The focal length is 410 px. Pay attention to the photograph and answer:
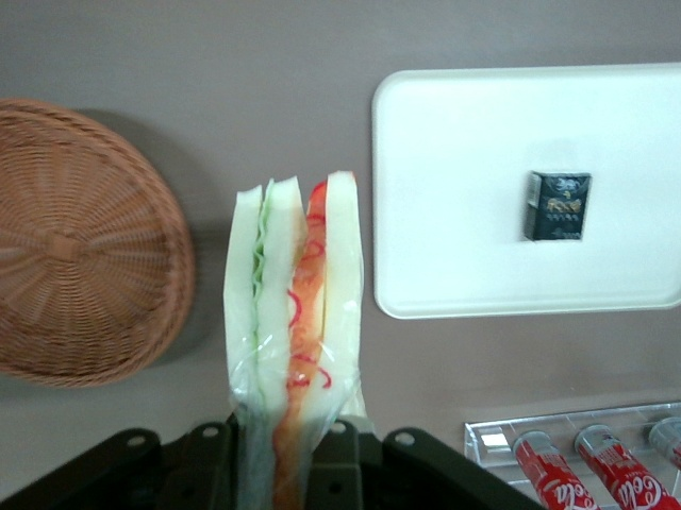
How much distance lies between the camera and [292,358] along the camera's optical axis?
12.3 centimetres

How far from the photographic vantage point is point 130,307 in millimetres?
458

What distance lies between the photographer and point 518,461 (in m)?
0.529

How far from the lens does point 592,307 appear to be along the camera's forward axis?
49.3 centimetres

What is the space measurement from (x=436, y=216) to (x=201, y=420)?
0.388 m

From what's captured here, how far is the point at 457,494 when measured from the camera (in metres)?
0.101

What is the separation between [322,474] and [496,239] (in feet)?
1.365

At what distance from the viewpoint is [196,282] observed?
469 mm

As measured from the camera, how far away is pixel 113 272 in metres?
0.446

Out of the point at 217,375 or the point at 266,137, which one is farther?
the point at 217,375

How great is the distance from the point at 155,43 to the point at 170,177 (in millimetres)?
129

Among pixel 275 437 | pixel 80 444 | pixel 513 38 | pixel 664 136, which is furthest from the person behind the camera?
pixel 80 444

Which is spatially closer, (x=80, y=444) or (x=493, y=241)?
(x=493, y=241)

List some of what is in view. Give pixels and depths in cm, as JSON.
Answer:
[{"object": "flat cream rectangular tray", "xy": [528, 190], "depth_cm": 44.7}]

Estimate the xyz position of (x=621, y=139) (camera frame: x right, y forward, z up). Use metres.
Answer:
(0.295, 0.434, 0.128)

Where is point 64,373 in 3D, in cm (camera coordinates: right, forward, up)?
(-30.5, 44.7, -12.4)

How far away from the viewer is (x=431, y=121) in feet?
1.387

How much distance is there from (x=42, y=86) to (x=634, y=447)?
0.822m
